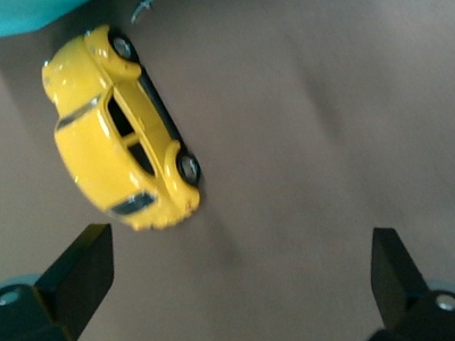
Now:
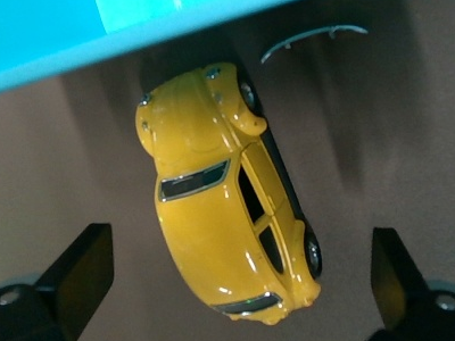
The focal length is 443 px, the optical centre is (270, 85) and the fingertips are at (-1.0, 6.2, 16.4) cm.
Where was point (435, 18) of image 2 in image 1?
out of view
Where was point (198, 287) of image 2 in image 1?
[91, 193]
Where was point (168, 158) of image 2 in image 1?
[63, 101]
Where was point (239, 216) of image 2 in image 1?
[109, 132]
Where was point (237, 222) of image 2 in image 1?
[108, 137]
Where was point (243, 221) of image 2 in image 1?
[112, 135]
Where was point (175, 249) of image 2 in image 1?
[70, 166]
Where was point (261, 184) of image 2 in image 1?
[130, 110]
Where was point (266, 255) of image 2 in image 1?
[136, 161]
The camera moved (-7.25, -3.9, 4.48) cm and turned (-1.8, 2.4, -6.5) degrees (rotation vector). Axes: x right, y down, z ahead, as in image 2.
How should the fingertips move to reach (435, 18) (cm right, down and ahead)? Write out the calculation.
In image 1: out of view, so can't triangulate
Depth by eye ≈ 15.5 cm
Right of the camera = (x − centre x) × depth / focal length = (435 − 270) × 15.5 / 443 = 5.8 cm
Down from the camera = (y − centre y) × depth / focal length = (18 − 85) × 15.5 / 443 = -2.3 cm
Offset = (right, down, depth) − fingertips = (5.8, -2.3, 15.5) − (-1.0, 6.2, 16.4) = (6.8, -8.5, -0.9) cm
Would the fingertips close on that exact spot? no
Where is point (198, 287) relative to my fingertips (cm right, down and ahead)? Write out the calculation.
In image 1: (91, 193)
Lens distortion: small
Corrected for the turn = (91, 193) rotated by (1.8, -2.4, 6.5) degrees = (60, 158)
Shift in x = 60 − 198 = -138 px
Pixels from centre = 60 − 270 = -210 px
Depth = (focal length × move right − pixels from centre × move ahead) / shift = (443 × (-7.25) − (-210) × 4.48) / (-138) = (-3211.75 − (-940.8)) / (-138) = -2270.95 / (-138) = 16.5 cm
Right of the camera = (x − centre x) × depth / focal length = (198 − 270) × 16.5 / 443 = -2.7 cm
Down from the camera = (y − centre y) × depth / focal length = (287 − 85) × 16.5 / 443 = 7.5 cm
Offset = (right, down, depth) − fingertips = (-2.7, 7.5, 16.5) − (-1.0, 6.2, 16.4) = (-1.7, 1.3, 0.1) cm
Would the fingertips close on that exact spot? maybe
